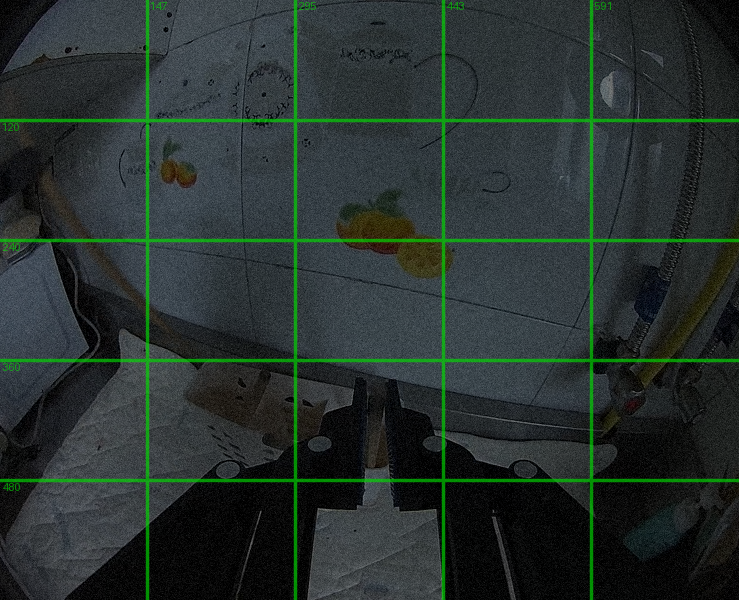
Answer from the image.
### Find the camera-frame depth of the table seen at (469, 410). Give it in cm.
28.6

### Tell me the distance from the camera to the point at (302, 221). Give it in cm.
24.9

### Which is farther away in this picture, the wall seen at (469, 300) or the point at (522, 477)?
wall seen at (469, 300)

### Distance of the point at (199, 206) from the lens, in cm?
26.5

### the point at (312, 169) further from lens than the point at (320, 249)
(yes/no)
No.

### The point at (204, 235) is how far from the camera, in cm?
28.2

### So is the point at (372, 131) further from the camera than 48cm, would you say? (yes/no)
No.

